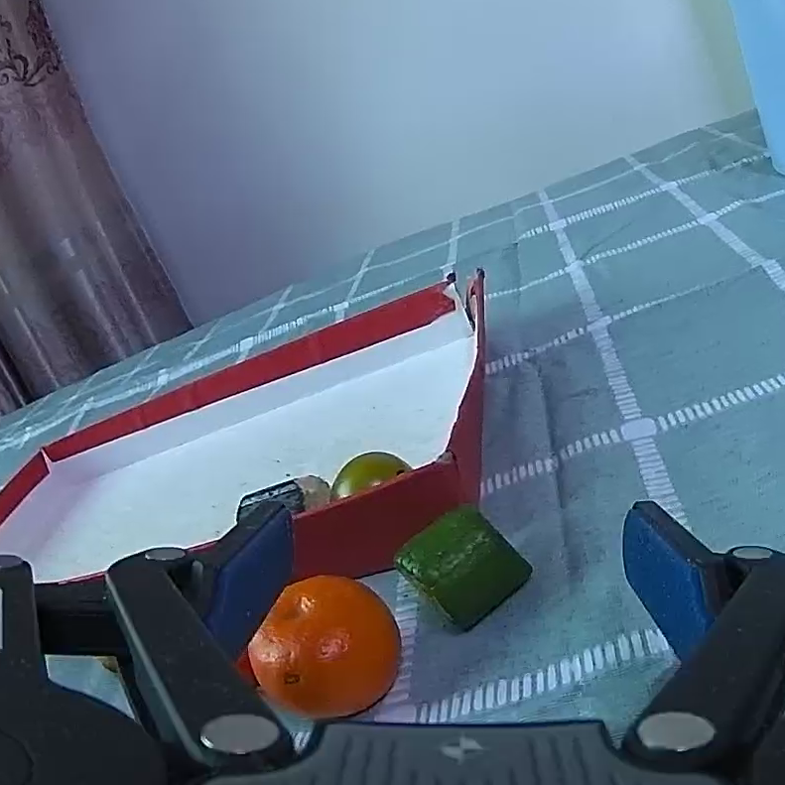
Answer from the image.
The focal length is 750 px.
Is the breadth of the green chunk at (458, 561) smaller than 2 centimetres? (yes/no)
No.
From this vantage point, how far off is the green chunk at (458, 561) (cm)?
20.2 centimetres.
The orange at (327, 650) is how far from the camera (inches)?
7.2 inches.
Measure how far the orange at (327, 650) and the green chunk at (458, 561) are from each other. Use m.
0.045 metres.
